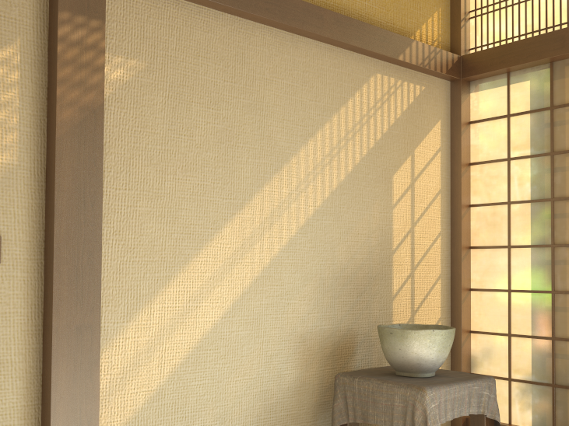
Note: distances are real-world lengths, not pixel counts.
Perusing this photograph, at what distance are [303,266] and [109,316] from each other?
1056 millimetres

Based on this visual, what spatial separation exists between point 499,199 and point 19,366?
2.80 metres

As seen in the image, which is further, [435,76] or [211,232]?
[435,76]

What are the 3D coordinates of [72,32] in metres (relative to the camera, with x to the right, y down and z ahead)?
(-0.78, -0.66, 2.53)

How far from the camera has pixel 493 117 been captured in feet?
13.4

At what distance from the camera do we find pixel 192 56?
2.97 m

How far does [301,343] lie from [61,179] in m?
1.43

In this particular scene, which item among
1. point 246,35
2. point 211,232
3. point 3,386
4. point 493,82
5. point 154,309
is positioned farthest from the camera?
point 493,82

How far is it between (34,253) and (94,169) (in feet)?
1.23

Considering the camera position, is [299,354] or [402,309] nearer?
[299,354]

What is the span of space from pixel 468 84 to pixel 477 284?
1.20 meters

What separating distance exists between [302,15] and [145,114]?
99 centimetres

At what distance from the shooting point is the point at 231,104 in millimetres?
3100

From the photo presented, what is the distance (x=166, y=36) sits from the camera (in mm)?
2893

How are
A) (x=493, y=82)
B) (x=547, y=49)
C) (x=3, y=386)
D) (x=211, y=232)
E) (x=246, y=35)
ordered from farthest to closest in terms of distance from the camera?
(x=493, y=82)
(x=547, y=49)
(x=246, y=35)
(x=211, y=232)
(x=3, y=386)

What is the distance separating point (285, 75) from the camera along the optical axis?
10.9 ft

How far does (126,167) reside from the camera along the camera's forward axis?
273cm

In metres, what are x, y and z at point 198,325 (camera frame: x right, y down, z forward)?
(-0.36, 0.48, 2.91)

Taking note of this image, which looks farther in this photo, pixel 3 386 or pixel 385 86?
pixel 385 86

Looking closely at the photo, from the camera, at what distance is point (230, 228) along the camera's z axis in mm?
3056

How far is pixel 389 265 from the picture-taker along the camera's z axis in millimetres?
3768

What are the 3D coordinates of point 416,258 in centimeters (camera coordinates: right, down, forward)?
(75, 26, 393)

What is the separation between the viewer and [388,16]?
152 inches
